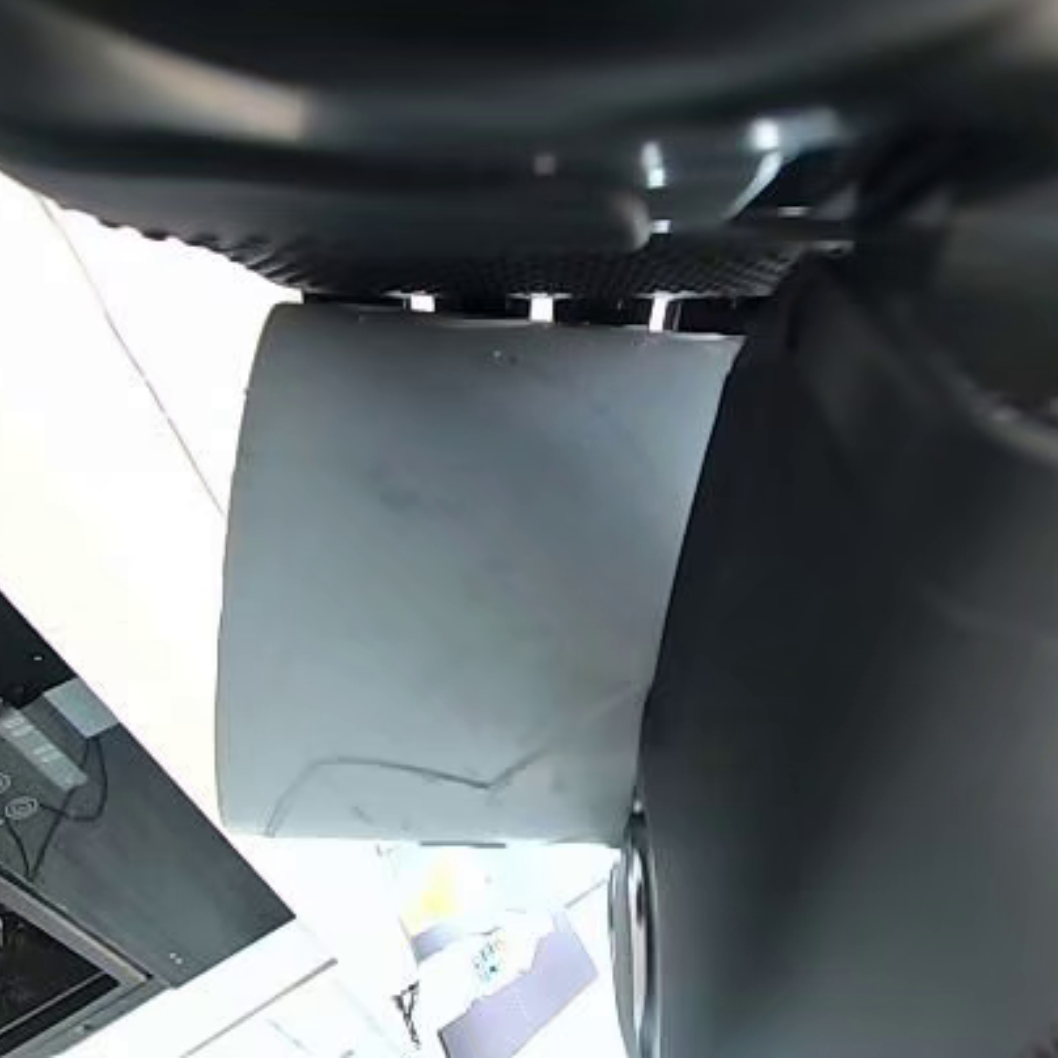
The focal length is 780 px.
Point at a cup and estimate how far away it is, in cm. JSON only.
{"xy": [441, 561], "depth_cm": 7.3}
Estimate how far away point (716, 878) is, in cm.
6.1
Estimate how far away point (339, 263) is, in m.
0.069
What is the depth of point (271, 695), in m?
0.073
